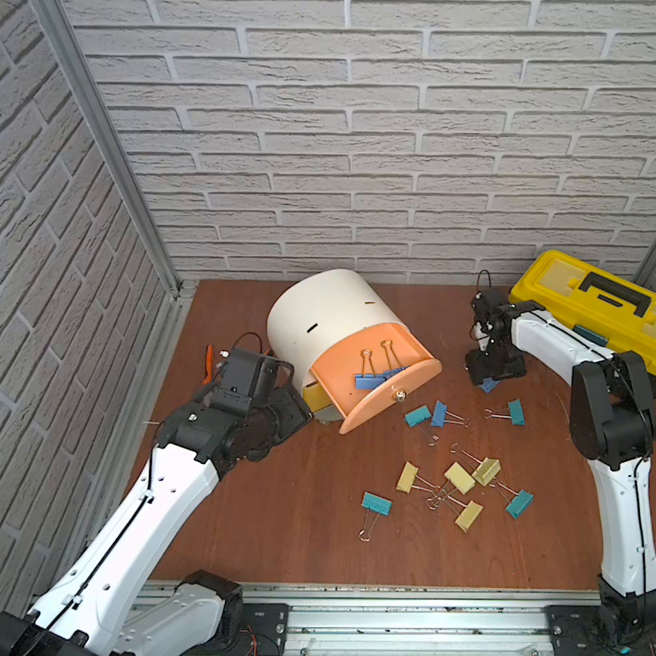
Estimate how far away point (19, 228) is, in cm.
73.0
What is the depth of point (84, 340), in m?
0.901
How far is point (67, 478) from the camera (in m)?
0.861
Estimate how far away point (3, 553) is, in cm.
71.5
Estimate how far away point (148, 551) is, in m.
0.445
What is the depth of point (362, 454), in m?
0.947
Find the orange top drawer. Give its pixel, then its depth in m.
(336, 373), 0.843 m
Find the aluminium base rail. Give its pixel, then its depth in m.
(433, 626), 0.772 m
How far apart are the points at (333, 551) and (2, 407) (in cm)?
55.2
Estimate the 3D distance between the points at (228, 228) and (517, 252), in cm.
69.7
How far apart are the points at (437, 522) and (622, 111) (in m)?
0.843
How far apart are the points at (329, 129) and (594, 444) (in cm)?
73.8
